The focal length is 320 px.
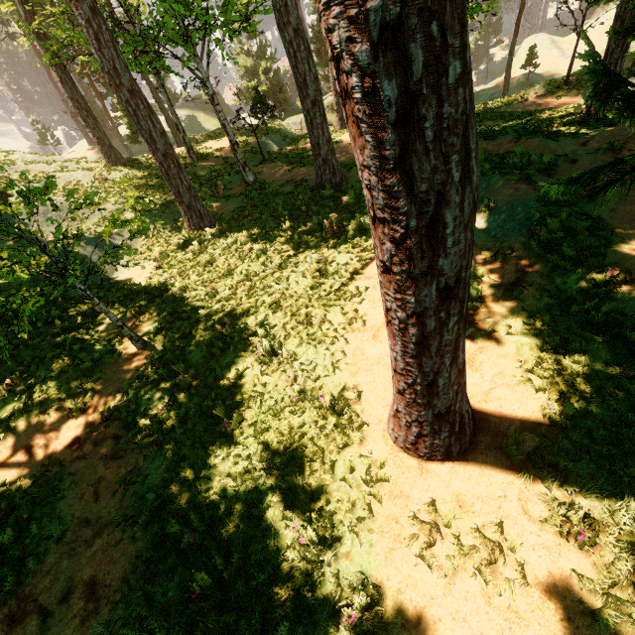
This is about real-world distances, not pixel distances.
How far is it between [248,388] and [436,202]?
6096 millimetres

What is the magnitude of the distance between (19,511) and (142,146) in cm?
5497

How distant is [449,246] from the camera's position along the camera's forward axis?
2.60 m

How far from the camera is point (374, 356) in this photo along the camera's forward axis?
6.98 metres

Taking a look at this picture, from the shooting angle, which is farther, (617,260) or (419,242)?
(617,260)

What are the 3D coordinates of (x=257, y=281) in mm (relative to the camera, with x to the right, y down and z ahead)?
(-2003, -1208, 10594)

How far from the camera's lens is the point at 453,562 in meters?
4.14

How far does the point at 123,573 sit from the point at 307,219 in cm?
1153

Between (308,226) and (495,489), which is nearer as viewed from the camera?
(495,489)

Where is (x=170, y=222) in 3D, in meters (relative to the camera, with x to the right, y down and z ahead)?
(-7.35, -4.73, 15.84)

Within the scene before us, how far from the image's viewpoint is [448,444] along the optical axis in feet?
15.5

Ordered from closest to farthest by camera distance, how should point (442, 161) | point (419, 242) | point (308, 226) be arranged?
point (442, 161)
point (419, 242)
point (308, 226)

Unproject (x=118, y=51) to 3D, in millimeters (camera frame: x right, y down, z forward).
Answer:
(-6677, -8941, 10656)

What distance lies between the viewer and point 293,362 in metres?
7.52

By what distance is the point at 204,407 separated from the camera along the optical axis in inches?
281

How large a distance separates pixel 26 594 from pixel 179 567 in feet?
8.81

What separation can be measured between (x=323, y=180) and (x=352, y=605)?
1419 cm

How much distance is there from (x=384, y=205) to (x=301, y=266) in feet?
26.5

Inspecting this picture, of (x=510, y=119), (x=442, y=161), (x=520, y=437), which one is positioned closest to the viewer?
(x=442, y=161)

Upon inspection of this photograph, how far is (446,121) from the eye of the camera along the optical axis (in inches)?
79.7

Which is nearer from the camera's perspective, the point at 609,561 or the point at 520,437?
the point at 609,561

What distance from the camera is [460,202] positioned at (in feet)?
7.84

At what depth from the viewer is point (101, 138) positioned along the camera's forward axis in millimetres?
21328
